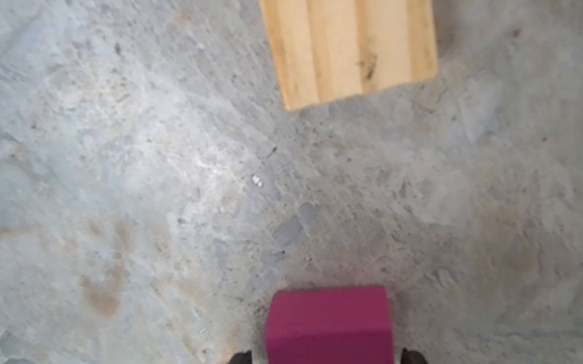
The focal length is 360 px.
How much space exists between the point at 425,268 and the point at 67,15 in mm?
100

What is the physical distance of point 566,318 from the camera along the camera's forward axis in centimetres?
9.0

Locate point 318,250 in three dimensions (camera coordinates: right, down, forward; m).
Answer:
(0.008, 0.017, 0.093)

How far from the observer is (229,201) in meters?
0.09

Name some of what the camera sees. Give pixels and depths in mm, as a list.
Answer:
- magenta cube (328, 323): 86 mm
- desk (51, 155): 95 mm

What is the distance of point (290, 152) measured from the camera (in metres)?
0.09

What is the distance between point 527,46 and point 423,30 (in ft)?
0.09

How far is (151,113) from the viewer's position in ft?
0.29

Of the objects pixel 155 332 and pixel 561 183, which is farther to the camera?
pixel 155 332

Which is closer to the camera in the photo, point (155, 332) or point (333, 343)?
point (333, 343)

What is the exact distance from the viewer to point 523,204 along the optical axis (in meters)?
0.08

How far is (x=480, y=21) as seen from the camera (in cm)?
7.1

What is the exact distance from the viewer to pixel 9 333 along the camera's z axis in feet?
0.38

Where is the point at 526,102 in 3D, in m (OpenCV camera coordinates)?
(0.052, -0.016, 0.074)

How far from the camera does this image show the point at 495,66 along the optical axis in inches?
2.87

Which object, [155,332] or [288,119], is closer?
[288,119]

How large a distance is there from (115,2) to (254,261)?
0.210 ft

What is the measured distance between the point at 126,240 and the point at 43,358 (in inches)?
1.98
